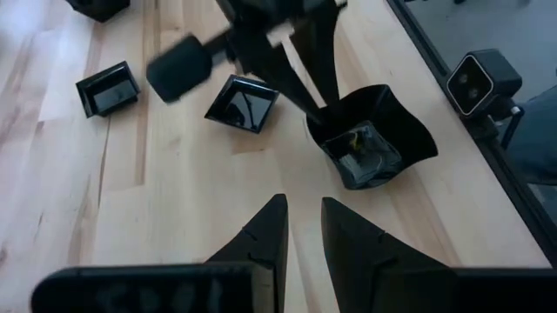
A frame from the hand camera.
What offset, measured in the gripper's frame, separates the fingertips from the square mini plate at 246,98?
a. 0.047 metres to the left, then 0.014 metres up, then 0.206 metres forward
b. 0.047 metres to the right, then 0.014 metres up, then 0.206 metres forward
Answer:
a
